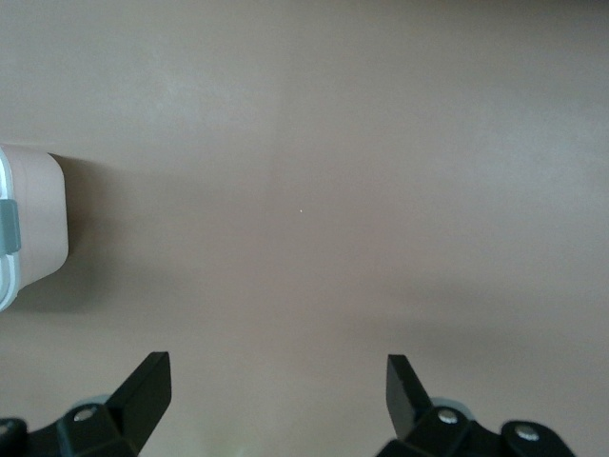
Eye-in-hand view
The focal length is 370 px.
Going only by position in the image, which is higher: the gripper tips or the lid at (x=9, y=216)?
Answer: The lid at (x=9, y=216) is higher in the image.
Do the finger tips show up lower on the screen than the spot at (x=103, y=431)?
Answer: No.
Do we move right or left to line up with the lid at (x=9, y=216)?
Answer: That's left.
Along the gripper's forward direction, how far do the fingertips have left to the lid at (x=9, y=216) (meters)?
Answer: About 0.263 m.
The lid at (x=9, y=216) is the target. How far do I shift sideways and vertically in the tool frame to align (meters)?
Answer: Go 0.326 m to the left and 0.045 m up.
